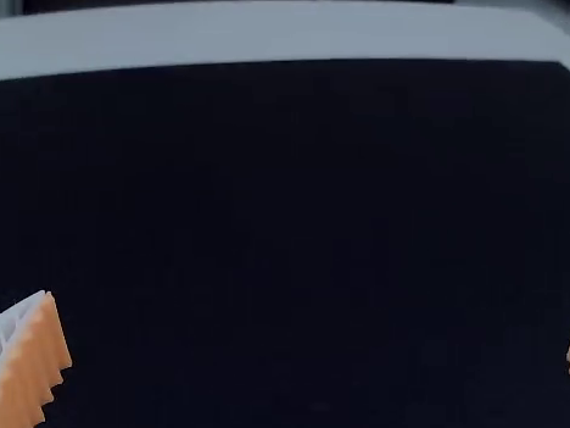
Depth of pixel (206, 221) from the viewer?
20 inches

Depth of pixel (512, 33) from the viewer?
41 inches

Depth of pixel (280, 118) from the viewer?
26 inches

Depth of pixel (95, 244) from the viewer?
19 inches

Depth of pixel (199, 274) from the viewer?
18 inches

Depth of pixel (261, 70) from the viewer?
30 inches

